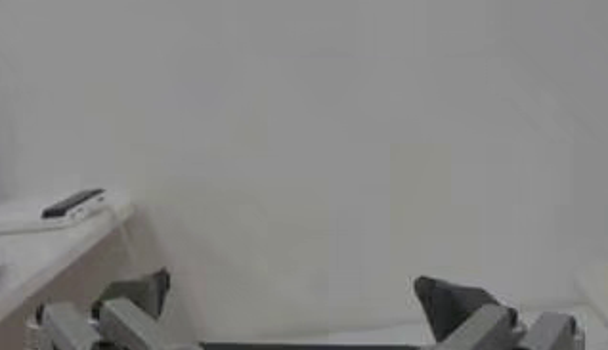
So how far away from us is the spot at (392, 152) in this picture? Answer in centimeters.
Roughly 72.0 cm.
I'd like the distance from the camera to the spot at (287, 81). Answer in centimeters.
Roughly 72.3 cm from the viewpoint.
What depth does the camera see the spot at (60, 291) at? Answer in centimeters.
Estimated at 83.3 cm.
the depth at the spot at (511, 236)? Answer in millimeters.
Looks like 717 mm.
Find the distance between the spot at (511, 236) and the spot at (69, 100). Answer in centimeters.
I get 55.4 cm.
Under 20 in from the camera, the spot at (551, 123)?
no
